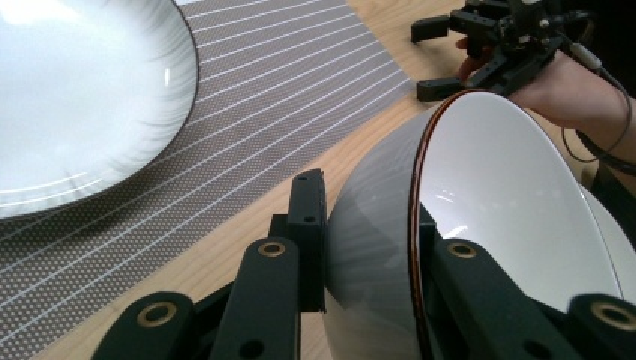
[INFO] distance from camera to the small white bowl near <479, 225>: 0.178 m
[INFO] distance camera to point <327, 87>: 0.280 m
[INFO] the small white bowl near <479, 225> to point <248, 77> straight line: 0.186 m
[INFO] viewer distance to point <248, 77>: 0.244 m
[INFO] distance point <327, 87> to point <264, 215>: 0.131 m
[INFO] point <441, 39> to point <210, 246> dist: 0.377 m
